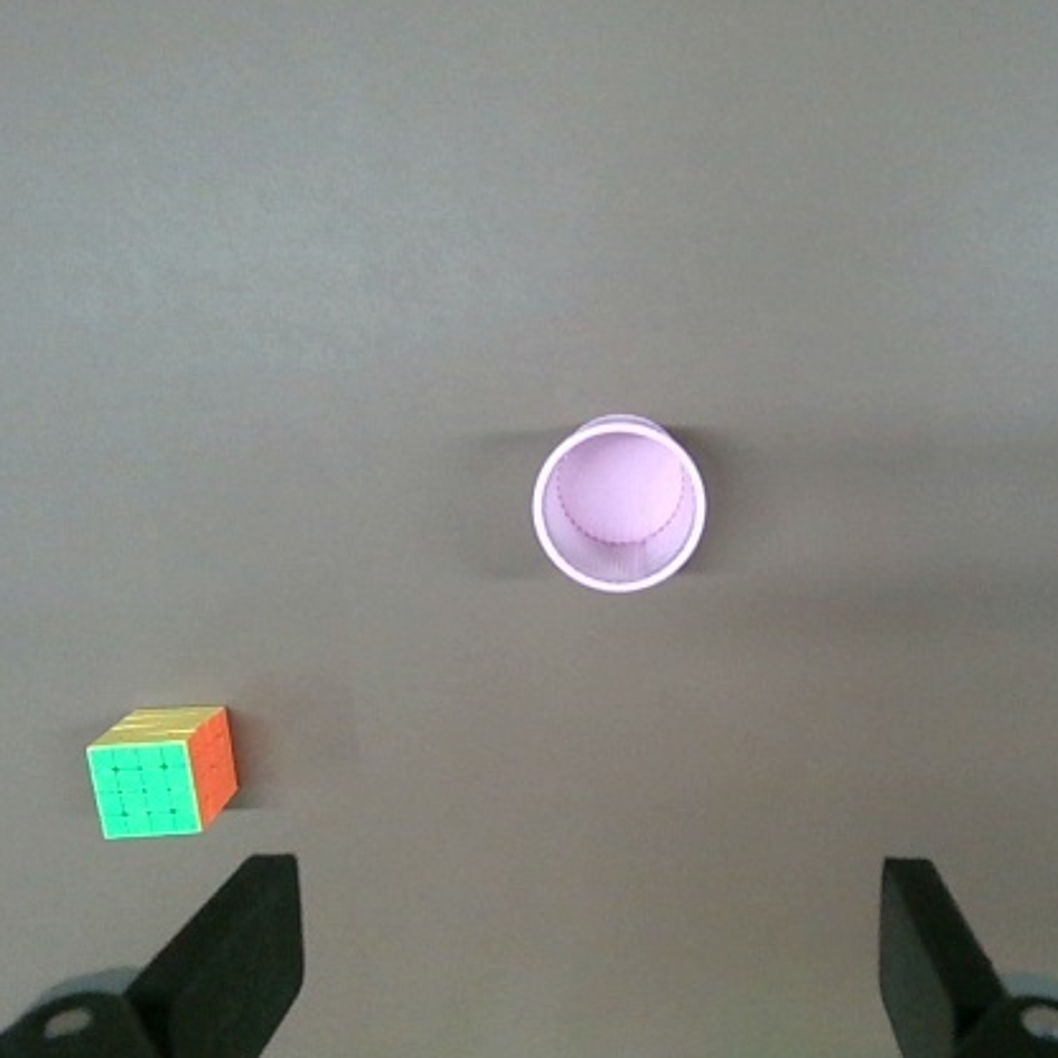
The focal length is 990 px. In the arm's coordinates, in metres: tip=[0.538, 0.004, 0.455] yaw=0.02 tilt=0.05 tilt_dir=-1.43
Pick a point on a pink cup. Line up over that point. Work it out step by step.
Pink cup: pixel (619, 504)
Where the gripper would land: (632, 556)
Offset right in the image ~ -0.008 m
Offset up in the image ~ 0.028 m
Image right, in the arm's axes = (cos(yaw), sin(yaw)) = (cos(0.02), sin(0.02)) = (1.000, 0.020)
Image up, in the arm's axes = (-sin(yaw), cos(yaw)) = (-0.020, 1.000)
Move = offset right * image right + offset up * image up = -0.008 * (1.000, 0.020) + 0.028 * (-0.020, 1.000) = (-0.009, 0.028) m
Target = tip + move = (0.538, 0.004) + (-0.009, 0.028) = (0.529, 0.032) m
Length of the move = sqrt((-0.009)**2 + 0.028**2) = 0.029 m
Lined up already (within 0.02 m)? 0.029 >= 0.02, so no
